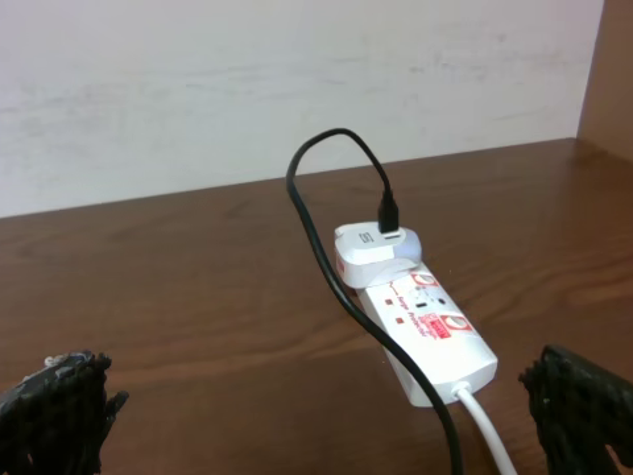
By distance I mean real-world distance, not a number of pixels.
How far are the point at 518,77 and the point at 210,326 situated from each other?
556mm

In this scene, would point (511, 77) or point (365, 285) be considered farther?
point (511, 77)

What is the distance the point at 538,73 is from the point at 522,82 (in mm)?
25

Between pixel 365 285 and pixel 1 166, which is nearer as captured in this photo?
pixel 365 285

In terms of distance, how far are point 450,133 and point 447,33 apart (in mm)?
140

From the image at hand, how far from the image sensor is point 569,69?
0.628 metres

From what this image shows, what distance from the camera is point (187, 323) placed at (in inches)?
14.34

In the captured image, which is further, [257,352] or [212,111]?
[212,111]

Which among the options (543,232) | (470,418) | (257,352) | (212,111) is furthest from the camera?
(212,111)

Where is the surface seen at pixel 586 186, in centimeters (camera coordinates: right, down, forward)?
(32.2, -6.1, 51.4)

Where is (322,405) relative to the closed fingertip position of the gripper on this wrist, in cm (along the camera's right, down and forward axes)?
(0.6, 7.7, 18.8)

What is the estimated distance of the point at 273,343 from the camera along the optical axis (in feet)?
1.102

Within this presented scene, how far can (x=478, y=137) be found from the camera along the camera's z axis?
25.84 inches

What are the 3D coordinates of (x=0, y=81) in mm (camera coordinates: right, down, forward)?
(-371, -184, 489)

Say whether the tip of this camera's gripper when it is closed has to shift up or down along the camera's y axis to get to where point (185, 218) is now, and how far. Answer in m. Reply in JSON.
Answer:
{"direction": "up", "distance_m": 0.058}

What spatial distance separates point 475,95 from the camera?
62.1cm

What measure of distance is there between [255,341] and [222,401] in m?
0.058

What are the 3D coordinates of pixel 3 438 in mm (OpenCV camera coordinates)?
(-49, 31, 65)

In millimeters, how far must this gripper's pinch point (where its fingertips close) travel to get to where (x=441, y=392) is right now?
204

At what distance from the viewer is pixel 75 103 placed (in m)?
0.518

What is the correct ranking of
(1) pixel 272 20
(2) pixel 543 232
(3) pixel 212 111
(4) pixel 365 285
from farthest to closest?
(3) pixel 212 111
(1) pixel 272 20
(2) pixel 543 232
(4) pixel 365 285

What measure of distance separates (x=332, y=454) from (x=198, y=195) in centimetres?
41.9

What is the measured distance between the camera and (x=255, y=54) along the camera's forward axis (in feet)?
1.751

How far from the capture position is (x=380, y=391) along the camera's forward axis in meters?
0.289

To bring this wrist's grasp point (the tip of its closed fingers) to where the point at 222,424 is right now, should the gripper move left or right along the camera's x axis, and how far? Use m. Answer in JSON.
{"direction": "left", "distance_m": 0.060}

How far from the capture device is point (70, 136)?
0.536m

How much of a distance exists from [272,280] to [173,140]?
0.907 feet
